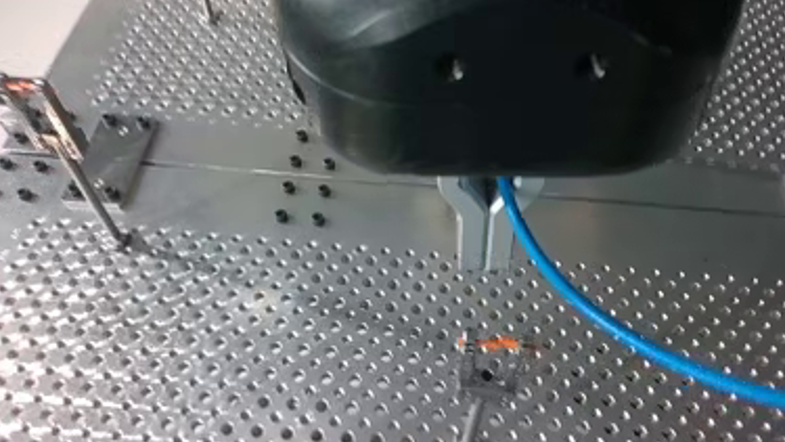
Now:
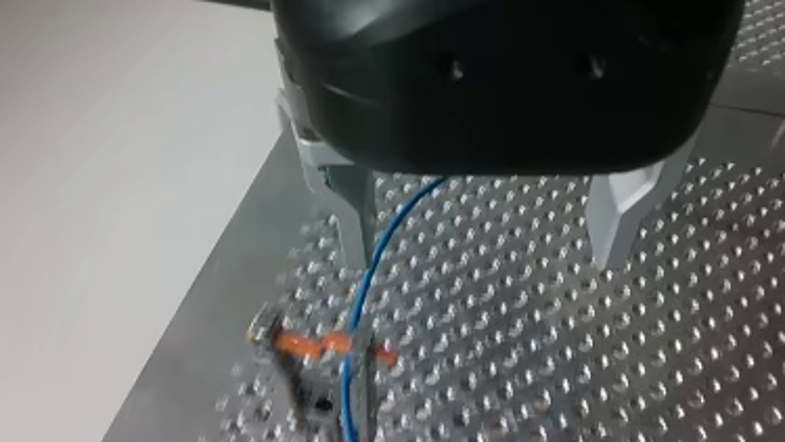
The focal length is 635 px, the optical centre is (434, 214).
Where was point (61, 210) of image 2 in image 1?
out of view
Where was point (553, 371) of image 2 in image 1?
out of view
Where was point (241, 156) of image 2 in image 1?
out of view
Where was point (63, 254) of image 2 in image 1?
out of view
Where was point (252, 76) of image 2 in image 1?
out of view
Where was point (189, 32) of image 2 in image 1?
out of view
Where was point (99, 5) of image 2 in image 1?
out of view
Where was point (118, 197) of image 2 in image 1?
out of view
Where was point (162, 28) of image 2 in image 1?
out of view
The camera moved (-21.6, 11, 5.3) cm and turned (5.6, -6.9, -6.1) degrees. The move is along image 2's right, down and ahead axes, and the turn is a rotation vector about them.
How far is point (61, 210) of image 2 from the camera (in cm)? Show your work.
In image 1: out of view, so can't triangulate
Depth by eye ≈ 43.7 cm
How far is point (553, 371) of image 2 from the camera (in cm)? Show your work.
In image 1: out of view, so can't triangulate
Depth by eye ≈ 35.7 cm
